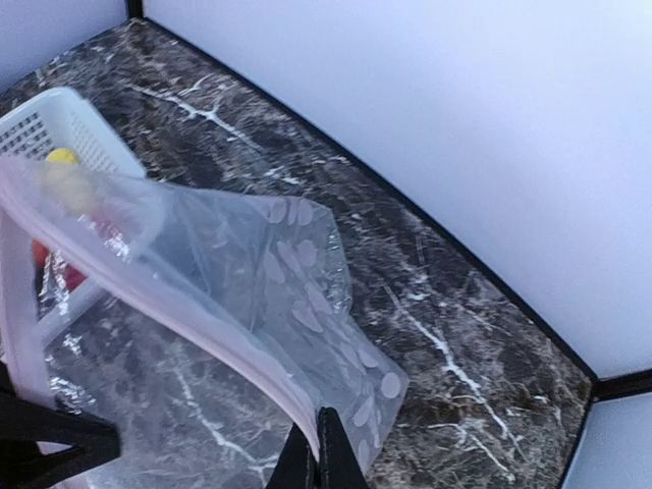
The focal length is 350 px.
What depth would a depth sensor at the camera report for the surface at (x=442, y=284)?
17.2 inches

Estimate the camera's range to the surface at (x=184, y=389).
12.3 inches

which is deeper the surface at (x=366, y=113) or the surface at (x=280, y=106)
The surface at (x=280, y=106)

